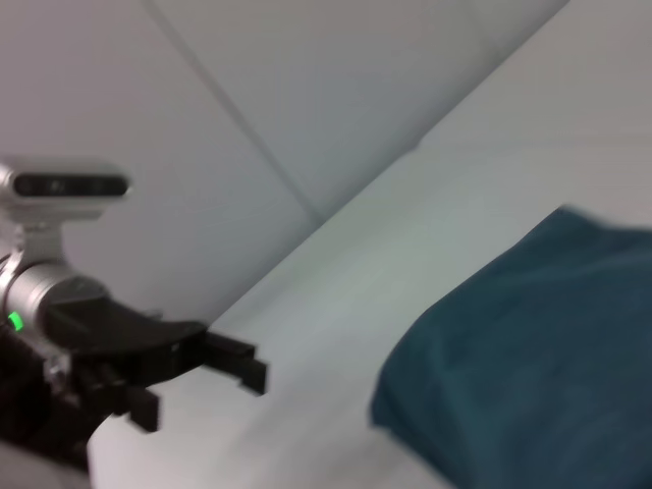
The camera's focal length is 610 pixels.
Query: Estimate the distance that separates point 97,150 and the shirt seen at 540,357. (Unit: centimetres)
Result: 57.9 centimetres
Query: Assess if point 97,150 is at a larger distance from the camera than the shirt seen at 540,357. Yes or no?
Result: Yes
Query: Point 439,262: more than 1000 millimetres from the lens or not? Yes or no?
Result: No
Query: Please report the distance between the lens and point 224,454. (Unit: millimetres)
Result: 542 millimetres
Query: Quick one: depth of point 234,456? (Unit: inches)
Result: 20.8 inches
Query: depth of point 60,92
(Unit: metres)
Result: 0.719 metres
